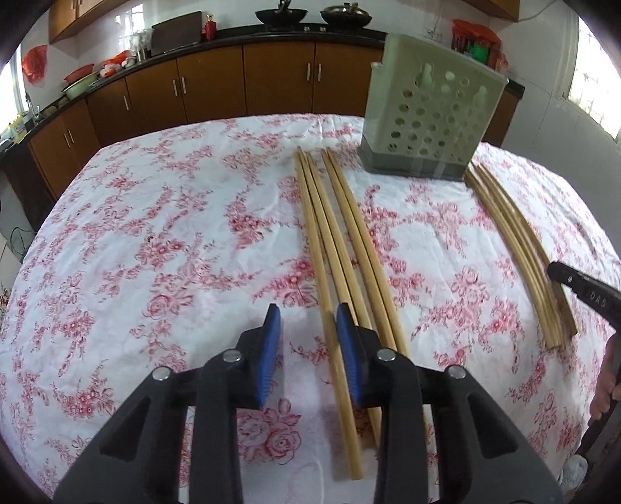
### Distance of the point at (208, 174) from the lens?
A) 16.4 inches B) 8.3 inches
B) 8.3 inches

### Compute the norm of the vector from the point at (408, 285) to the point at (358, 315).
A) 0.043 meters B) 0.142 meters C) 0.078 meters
A) 0.043 meters

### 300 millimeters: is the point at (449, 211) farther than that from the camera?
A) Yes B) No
B) No

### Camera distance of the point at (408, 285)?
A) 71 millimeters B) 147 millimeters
B) 147 millimeters

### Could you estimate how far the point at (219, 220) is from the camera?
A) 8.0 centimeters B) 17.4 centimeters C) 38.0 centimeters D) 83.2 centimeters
B) 17.4 centimeters

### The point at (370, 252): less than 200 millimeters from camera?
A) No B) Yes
B) Yes

